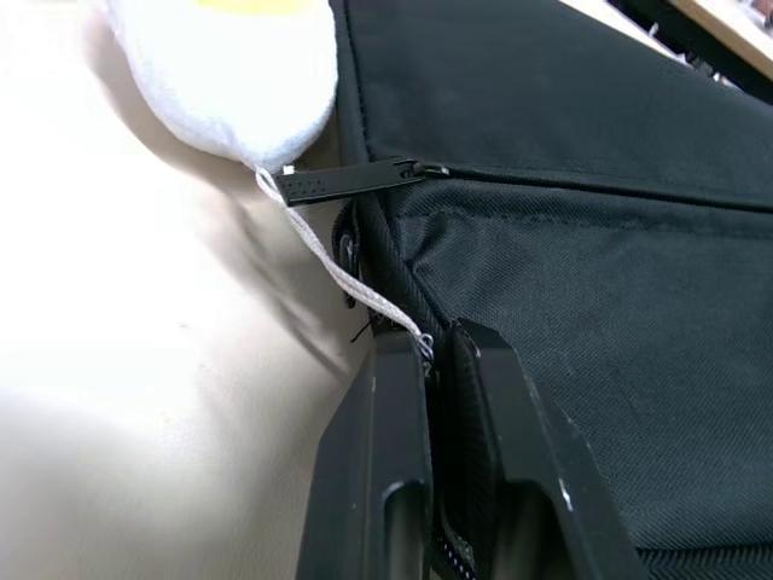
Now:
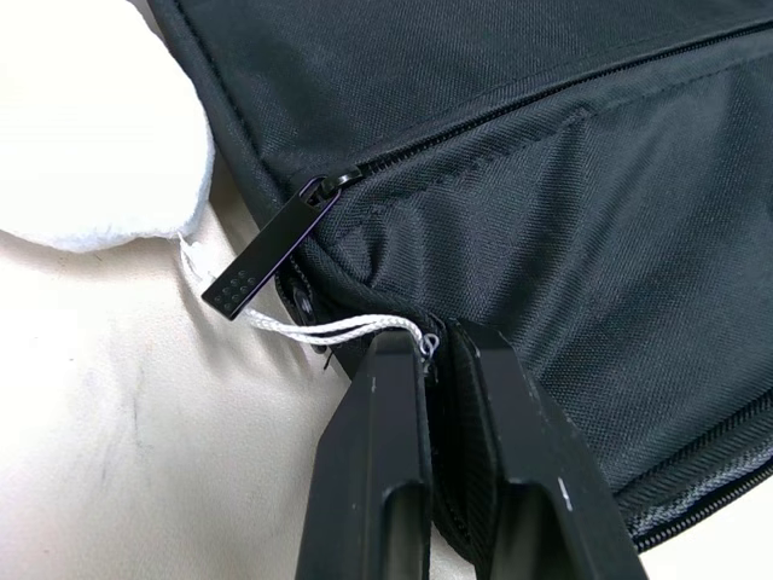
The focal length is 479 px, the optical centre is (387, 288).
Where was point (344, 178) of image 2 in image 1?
moved
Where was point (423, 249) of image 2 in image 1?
moved
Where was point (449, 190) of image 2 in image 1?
moved
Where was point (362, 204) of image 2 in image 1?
moved
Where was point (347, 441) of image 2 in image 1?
on the gripper
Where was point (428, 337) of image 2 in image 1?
moved
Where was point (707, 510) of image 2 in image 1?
out of view
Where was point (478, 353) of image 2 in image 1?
on the gripper
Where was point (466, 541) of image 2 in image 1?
on the gripper
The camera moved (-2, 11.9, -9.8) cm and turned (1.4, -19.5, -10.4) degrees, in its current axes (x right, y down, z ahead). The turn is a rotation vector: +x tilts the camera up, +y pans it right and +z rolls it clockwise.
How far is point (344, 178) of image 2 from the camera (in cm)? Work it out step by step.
Same point in image 1: it moved, so can't triangulate
Estimated depth ≈ 9.7 cm
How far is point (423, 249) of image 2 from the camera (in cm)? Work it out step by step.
Same point in image 1: it moved, so can't triangulate
Estimated depth ≈ 10.3 cm
